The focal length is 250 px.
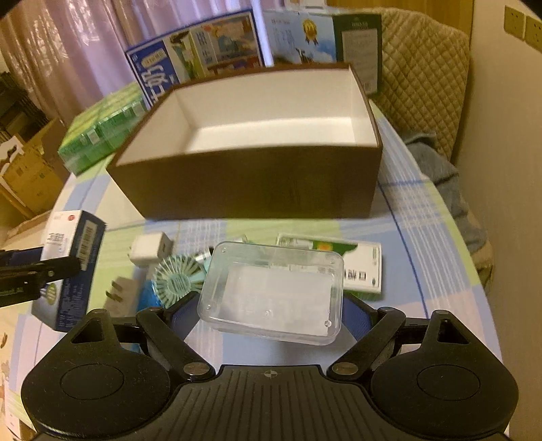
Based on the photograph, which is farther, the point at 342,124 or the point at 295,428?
the point at 342,124

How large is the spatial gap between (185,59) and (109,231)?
37.3 centimetres

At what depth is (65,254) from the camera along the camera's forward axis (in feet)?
0.582

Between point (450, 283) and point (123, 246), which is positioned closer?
point (450, 283)

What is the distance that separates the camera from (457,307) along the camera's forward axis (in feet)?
0.719

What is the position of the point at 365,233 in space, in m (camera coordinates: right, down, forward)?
(0.117, -0.001, 0.298)

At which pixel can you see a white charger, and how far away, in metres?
(149, 251), 0.311 metres

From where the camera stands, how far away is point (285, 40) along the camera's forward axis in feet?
1.503

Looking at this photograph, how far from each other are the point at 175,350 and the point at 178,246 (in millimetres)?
293

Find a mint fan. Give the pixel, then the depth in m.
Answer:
(178, 280), 0.253 m

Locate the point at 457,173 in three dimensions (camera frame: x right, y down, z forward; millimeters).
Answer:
(553, -180, 585)

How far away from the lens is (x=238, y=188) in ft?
0.953

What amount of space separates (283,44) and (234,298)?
593mm

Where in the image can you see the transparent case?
(271, 292)

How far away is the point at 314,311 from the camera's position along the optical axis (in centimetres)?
11.7

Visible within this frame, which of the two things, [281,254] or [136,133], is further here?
[136,133]

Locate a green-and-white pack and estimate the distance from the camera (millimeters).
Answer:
(359,268), 242 millimeters

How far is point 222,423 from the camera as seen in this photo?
39mm

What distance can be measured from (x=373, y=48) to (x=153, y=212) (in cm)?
50.3

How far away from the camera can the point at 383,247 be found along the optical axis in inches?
11.12

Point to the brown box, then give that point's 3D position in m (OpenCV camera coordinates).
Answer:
(244,183), at (-0.029, -0.057, 0.283)

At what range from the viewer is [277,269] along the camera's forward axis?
132mm
